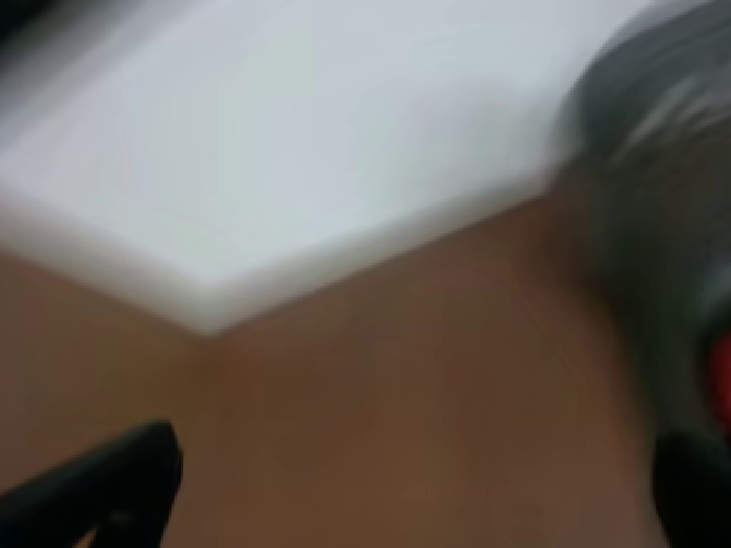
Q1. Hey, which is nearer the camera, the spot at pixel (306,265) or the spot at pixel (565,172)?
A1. spot at pixel (565,172)

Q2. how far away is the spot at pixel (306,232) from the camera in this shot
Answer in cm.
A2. 68.0

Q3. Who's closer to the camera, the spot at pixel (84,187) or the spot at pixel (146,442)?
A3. spot at pixel (146,442)

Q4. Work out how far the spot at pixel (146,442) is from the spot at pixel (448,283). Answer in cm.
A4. 48.8

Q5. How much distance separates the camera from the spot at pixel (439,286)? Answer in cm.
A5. 56.4

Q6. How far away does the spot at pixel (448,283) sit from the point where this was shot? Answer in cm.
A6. 55.9

